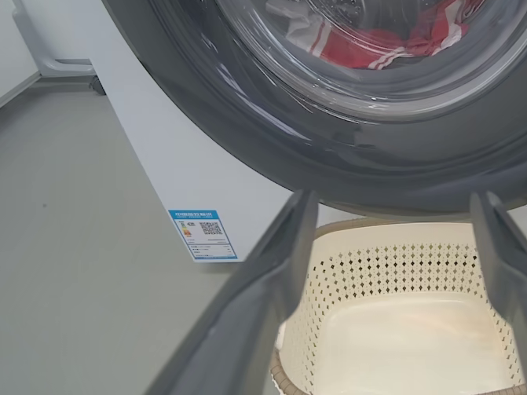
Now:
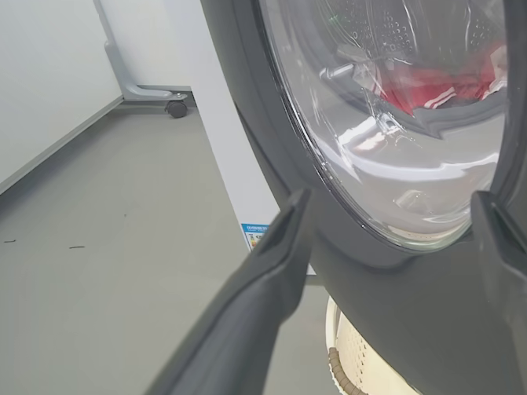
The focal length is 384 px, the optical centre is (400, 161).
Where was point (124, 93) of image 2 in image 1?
[41, 69]
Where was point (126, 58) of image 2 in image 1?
[40, 29]
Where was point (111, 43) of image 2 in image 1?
[21, 12]
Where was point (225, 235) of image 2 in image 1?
[160, 221]
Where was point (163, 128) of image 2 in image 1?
[87, 107]
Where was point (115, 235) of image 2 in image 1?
[32, 229]
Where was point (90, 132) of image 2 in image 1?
[2, 114]
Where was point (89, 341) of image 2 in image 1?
[6, 349]
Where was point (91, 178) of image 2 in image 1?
[4, 166]
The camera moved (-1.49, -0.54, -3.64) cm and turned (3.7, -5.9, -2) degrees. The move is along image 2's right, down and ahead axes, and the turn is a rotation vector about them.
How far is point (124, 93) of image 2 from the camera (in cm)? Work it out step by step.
In image 1: (41, 69)
Lens distortion: too large to triangulate
Estimated depth ≈ 105.7 cm
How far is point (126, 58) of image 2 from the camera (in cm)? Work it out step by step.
In image 1: (40, 29)
Lens distortion: too large to triangulate
Estimated depth ≈ 102.7 cm
